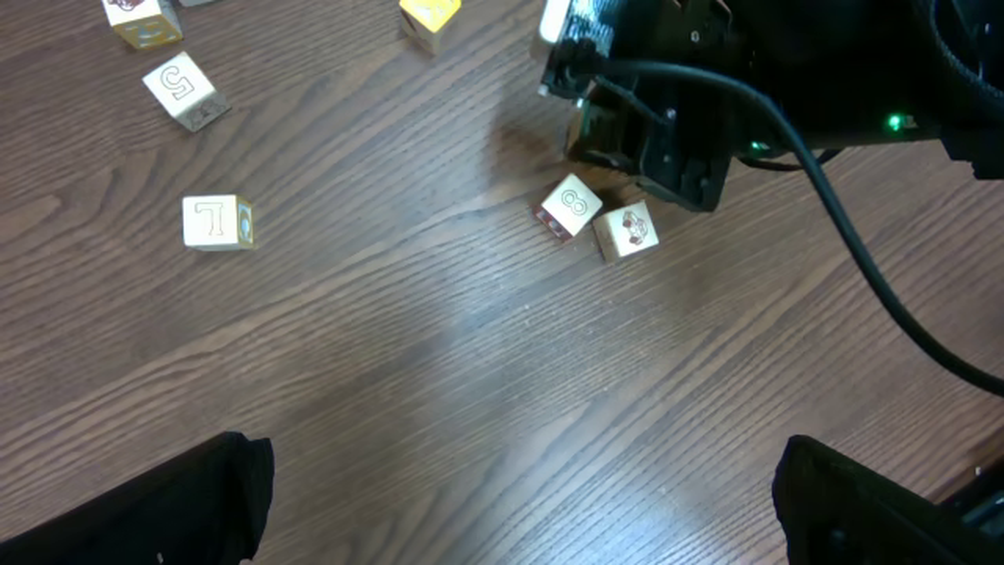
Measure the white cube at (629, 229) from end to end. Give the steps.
Real span ≈ 3.6 cm
Opposite edges: (600, 241), (651, 222)
Apparent span = √((651 - 600)² + (241 - 222)²) = 54 px
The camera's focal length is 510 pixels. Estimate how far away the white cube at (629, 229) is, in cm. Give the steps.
Distance = focal length × real span / apparent span = 510 × 3.6 / 54 = 34.0 cm
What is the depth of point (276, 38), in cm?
34.2
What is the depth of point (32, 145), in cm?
31.9
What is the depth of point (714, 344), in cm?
37.1
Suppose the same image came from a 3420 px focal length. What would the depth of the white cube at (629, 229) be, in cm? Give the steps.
Distance = focal length × real span / apparent span = 3420 × 3.6 / 54 = 228.0 cm
